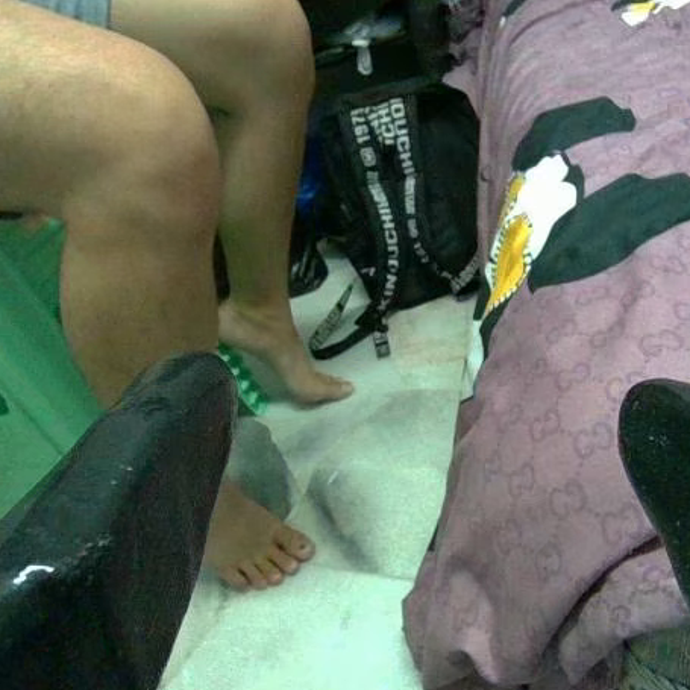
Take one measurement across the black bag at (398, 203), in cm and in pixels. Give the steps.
Actual span ~ 36.8 cm
Endpoints: (393, 310), (404, 83)
Span in pixels = sqrt((404 - 393)**2 + (310 - 83)**2) = 227 px
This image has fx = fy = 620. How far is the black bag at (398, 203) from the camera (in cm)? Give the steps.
Depth = focal length * actual span / span in pixels = 620 * 36.8 / 227 = 100.5 cm
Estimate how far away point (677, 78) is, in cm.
46.6
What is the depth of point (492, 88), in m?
0.79
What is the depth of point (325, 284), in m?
1.25
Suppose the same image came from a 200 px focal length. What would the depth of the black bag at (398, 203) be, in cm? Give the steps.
Depth = focal length * actual span / span in pixels = 200 * 36.8 / 227 = 32.4 cm
